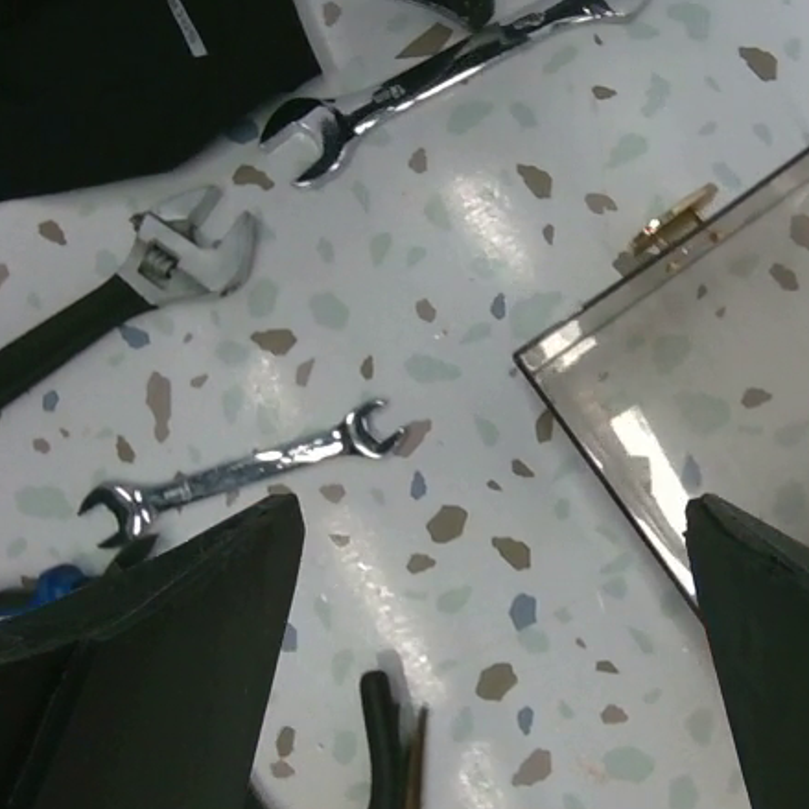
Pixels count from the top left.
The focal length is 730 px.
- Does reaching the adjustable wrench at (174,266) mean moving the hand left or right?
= left
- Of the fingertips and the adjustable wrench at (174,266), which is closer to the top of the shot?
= the adjustable wrench at (174,266)
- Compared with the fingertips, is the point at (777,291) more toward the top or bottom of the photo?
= top
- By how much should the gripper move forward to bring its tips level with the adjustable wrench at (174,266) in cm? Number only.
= 17.3
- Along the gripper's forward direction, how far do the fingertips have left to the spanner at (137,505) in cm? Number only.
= 9.4
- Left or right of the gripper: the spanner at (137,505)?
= left
